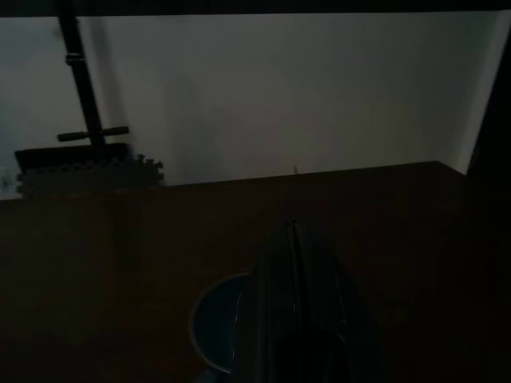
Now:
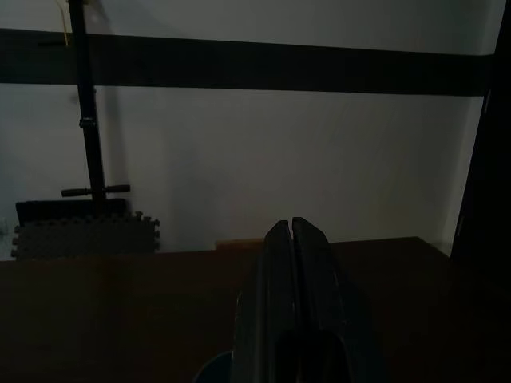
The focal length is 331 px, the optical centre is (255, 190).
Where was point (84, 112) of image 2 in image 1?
[69, 46]
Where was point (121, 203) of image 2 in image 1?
[122, 147]
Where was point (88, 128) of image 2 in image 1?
[76, 64]
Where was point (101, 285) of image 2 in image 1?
[98, 223]
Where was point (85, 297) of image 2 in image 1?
[81, 235]
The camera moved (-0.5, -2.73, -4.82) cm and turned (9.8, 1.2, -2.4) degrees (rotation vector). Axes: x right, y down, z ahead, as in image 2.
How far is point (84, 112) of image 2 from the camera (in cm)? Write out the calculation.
In image 1: (69, 46)
Lens distortion: small
Without the rotation = (69, 46) rotated by (-9.8, -1.2, 2.4) degrees = (76, 101)
Shift in y = 101 - 112 = -11 px
Pixels from centre = 101 - 190 = -89 px
Depth = (focal length × move down - pixels from centre × move ahead) / shift = (331 × (-2.73) - (-89) × (-4.82)) / (-11) = (-903.63 - 428.98) / (-11) = -1332.61 / (-11) = 121.1 cm
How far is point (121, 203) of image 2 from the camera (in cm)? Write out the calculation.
In image 1: (122, 147)
Lens distortion: small
Without the rotation = (122, 147) rotated by (-9.8, -1.2, 2.4) degrees = (116, 198)
Shift in x = 116 - 121 = -5 px, too small to triangulate
Depth by eye ≈ 152.9 cm
